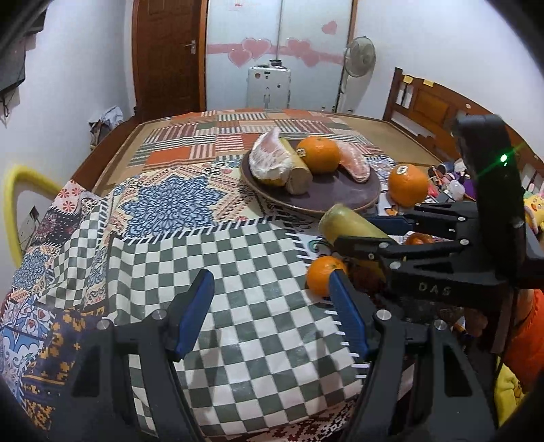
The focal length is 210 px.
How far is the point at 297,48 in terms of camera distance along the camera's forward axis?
156.2cm

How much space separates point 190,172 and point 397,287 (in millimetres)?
300

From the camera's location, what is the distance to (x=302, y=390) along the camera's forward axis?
0.346 ft

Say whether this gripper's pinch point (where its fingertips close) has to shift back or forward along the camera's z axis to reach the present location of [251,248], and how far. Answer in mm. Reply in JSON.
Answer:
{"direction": "forward", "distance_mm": 68}

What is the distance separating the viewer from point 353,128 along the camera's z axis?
1.131 metres

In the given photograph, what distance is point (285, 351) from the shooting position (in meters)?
0.128

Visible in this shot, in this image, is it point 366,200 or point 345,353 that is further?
point 366,200

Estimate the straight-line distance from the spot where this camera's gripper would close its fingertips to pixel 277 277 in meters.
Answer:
0.049

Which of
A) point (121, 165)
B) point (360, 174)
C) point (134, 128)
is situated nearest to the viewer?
point (360, 174)

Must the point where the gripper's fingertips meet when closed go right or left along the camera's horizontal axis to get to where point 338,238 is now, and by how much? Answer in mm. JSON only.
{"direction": "right", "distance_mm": 55}

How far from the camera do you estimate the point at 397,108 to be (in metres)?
1.308

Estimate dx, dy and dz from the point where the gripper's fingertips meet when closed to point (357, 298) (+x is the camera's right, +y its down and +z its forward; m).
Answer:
(0.040, 0.002, -0.044)

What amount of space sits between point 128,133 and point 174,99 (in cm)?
168.4

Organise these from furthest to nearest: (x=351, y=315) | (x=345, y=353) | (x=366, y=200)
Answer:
(x=366, y=200) > (x=345, y=353) > (x=351, y=315)

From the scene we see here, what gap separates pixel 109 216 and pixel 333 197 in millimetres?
314

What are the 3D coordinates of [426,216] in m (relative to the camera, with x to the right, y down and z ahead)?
(0.135, -0.002, 0.147)

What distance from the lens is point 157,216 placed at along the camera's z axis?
0.729 feet

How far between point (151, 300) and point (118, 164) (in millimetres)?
797

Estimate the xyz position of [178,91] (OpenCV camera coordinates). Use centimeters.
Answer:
(-115.8, -157.6, 203.2)

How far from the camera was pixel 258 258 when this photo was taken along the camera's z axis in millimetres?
191

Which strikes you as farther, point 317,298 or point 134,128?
point 134,128

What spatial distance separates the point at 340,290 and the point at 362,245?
66 millimetres

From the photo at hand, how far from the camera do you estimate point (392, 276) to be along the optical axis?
10.2cm

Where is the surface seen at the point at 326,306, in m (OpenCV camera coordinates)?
(0.044, 0.071, 0.157)

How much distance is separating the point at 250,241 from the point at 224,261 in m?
0.034

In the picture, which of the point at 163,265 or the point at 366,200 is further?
the point at 366,200

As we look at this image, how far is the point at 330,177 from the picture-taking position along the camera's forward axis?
28.8 cm
